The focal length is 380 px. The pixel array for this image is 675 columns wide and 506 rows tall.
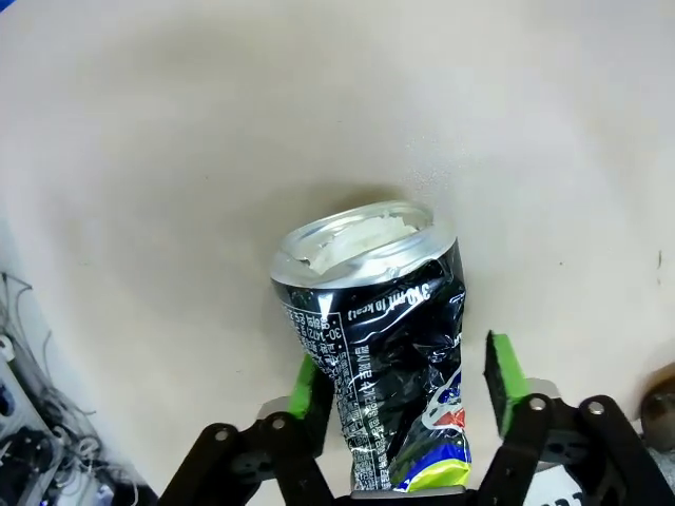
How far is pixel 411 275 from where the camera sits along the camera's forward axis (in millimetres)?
96

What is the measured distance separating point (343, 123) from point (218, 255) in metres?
0.07

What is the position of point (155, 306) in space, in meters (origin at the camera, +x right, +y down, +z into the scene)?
(-0.077, 0.020, 0.149)

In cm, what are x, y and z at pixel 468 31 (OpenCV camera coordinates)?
(4.6, -8.0, 11.3)

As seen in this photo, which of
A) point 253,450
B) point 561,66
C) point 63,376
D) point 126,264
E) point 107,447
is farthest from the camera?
point 107,447

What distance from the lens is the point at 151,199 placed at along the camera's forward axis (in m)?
0.13

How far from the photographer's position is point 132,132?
0.12m

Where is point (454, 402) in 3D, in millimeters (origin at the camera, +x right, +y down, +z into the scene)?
(39, 48, 118)

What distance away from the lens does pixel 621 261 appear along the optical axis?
15.3cm

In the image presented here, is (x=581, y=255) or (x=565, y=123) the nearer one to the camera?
(x=565, y=123)

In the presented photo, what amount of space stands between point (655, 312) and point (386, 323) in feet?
0.62

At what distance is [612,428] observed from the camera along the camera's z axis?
74mm

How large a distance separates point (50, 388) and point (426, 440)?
20.3 centimetres

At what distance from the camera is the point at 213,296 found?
149 millimetres

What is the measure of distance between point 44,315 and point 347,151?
0.16m

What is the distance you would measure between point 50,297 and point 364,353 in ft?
0.50

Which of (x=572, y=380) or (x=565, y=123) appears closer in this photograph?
(x=565, y=123)

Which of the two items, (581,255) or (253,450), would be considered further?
(581,255)

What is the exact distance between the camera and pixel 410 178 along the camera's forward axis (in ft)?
0.44

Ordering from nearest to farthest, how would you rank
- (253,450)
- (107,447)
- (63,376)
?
(253,450) → (63,376) → (107,447)

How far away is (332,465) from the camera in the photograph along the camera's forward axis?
0.19m

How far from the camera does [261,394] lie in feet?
0.56

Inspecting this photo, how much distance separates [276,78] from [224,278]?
0.256 feet
